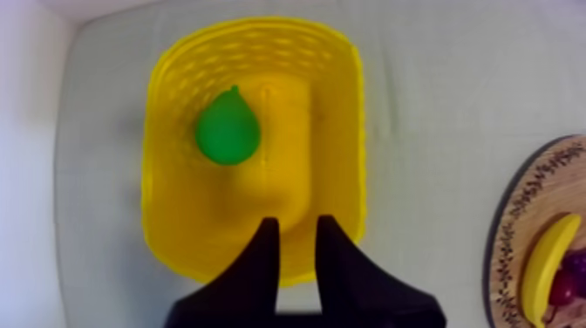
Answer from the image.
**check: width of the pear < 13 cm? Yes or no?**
yes

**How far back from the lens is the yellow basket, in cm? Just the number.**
30.1

